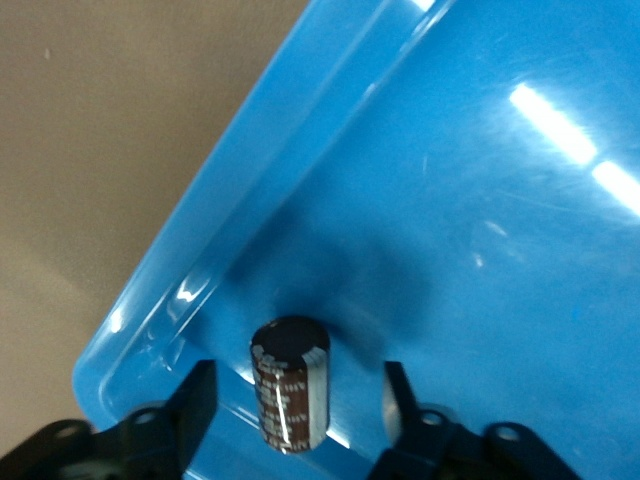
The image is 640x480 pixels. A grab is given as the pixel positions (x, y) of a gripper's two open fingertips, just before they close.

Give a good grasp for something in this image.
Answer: [[242, 361], [359, 376]]

